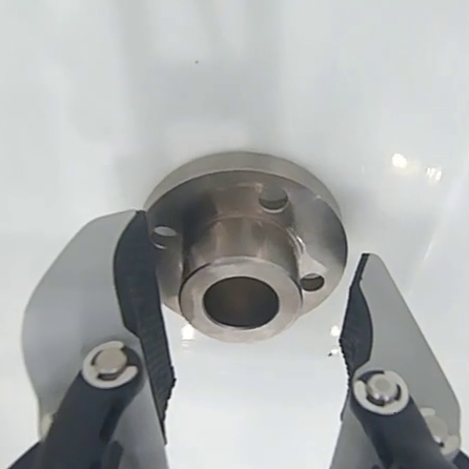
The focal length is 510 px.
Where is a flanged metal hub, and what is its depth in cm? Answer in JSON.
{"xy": [245, 235], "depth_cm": 11.8}
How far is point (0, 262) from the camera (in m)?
0.14
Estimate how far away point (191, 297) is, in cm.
12.3
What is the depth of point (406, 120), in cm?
11.6
